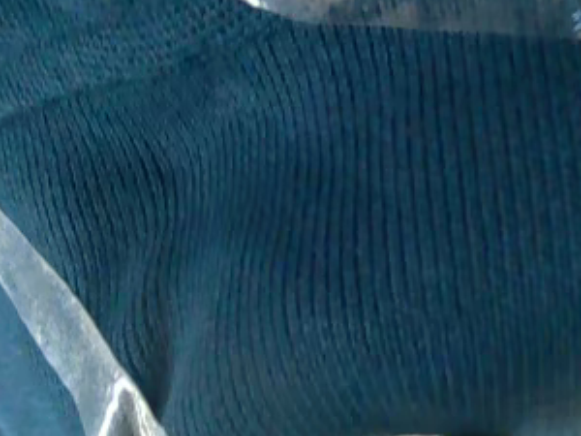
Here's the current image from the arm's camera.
### Based on this photo, what's the distance between the point at x=539, y=301 and the point at x=359, y=53? Measure in mm. A rough figure will do.
35

### how far away is the point at x=289, y=161 from the teal sweater at pixel x=318, y=227
Measure in mm. A rough figure will do. Not visible? Then just say not visible.
9

### distance camera the point at x=173, y=291
Measure in mm. A rough figure will do.
85

